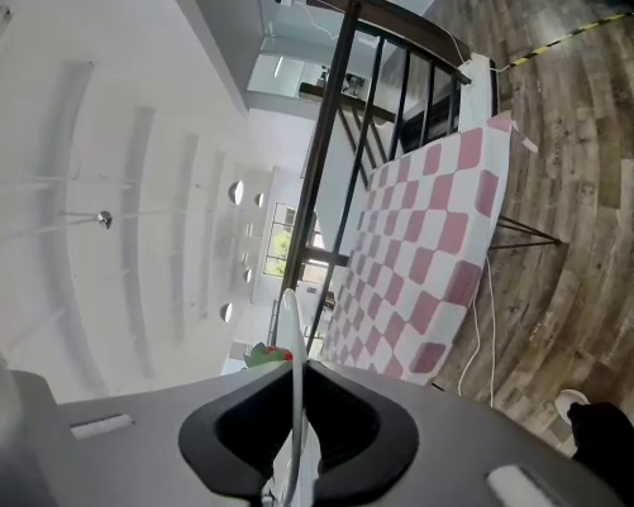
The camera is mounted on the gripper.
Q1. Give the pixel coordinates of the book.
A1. I don't see any book in this image.

